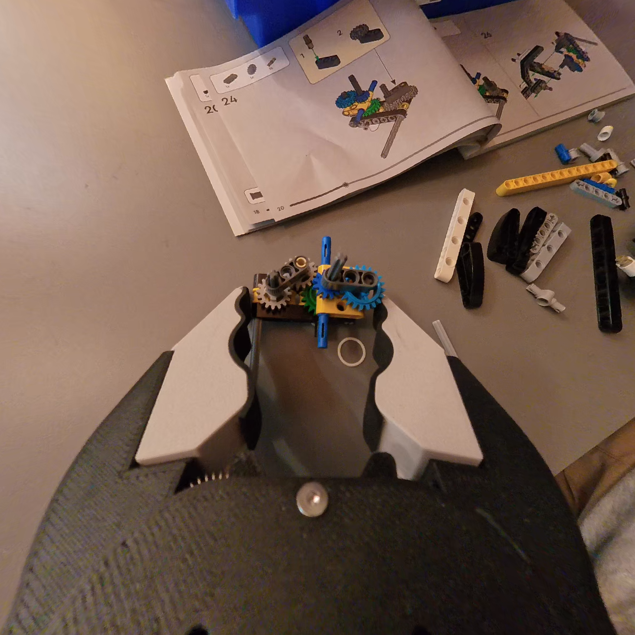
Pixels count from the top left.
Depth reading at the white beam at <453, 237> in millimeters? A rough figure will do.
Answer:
about 171 millimetres
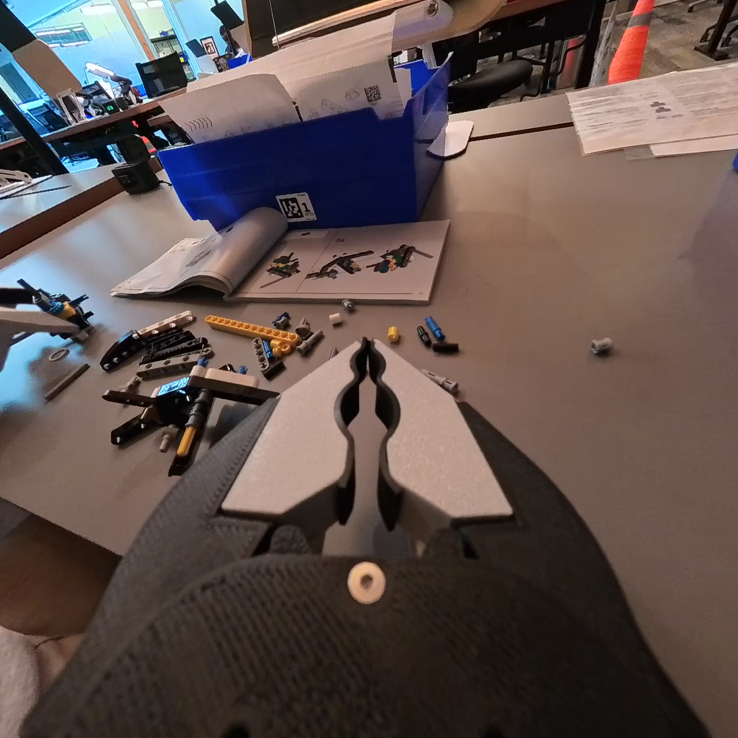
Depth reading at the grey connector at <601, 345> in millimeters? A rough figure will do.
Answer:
about 170 millimetres
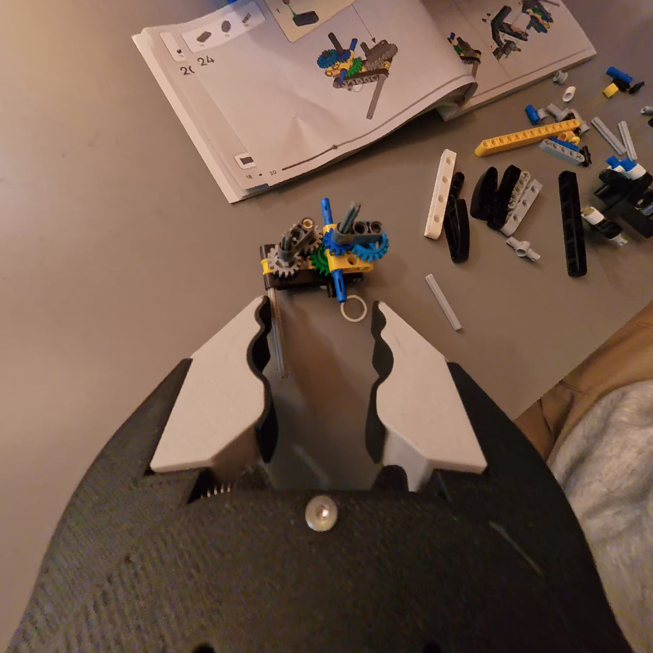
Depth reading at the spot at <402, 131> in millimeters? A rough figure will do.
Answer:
about 199 millimetres
